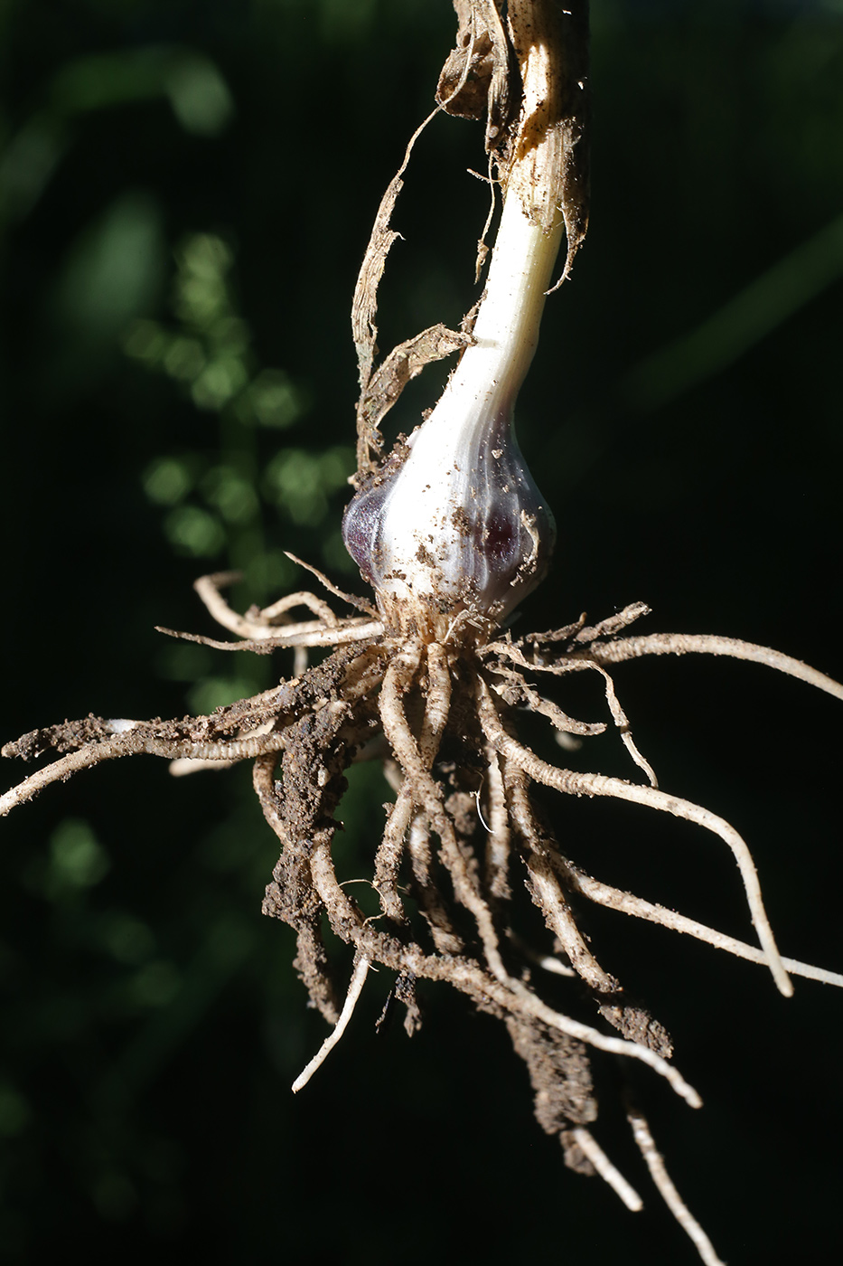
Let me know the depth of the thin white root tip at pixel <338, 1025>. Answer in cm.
18.2 cm

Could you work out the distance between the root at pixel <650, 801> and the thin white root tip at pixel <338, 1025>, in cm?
6.6 cm

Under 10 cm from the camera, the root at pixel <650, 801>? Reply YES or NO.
NO

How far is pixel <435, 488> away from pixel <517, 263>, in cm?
4.2 cm

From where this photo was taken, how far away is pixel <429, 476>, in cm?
19.2 cm

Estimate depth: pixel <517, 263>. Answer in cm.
18.7 cm

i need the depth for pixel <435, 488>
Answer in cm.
19.2 cm

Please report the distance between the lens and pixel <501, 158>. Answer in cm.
18.5 cm

